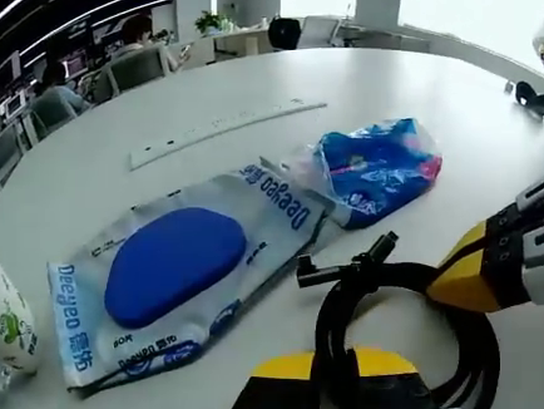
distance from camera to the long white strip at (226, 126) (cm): 34.5
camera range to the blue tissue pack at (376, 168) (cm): 21.3
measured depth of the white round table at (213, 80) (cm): 57.6
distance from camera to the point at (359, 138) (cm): 21.7
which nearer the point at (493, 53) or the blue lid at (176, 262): blue lid at (176, 262)
